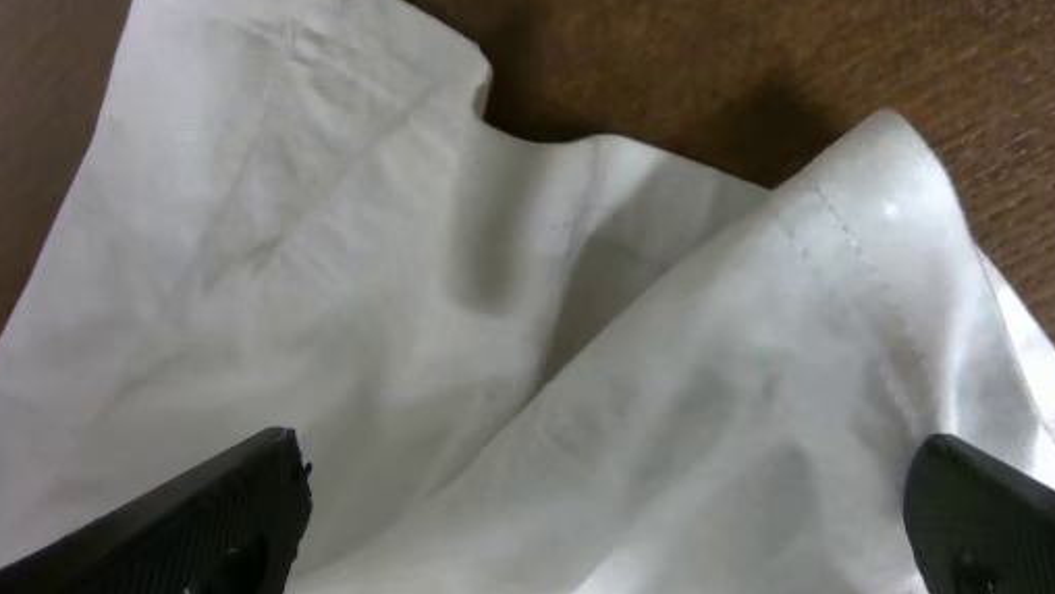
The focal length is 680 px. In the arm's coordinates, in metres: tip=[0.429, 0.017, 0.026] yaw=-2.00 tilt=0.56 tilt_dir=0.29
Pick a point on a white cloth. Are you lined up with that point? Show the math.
White cloth: pixel (333, 266)
Spot straight below the gripper: (660, 416)
Gap right in the picture: about -0.082 m
Gap up in the picture: about 0.022 m
Picture right, in the arm's axes = (cos(yaw), sin(yaw)) = (cos(-2.00), sin(-2.00)) = (-0.416, -0.909)
Picture up, in the arm's axes = (-sin(yaw), cos(yaw)) = (0.909, -0.416)
Move = gap right * picture right + gap up * picture up = -0.082 * (-0.416, -0.909) + 0.022 * (0.909, -0.416) = (0.054, 0.065) m
Goal = tip + move = (0.429, 0.017) + (0.054, 0.065) = (0.483, 0.082) m
Length of the move = sqrt(0.054^2 + 0.065^2) = 0.085 m
Lined up (within 0.02 m)? 0.085 >= 0.02, so no
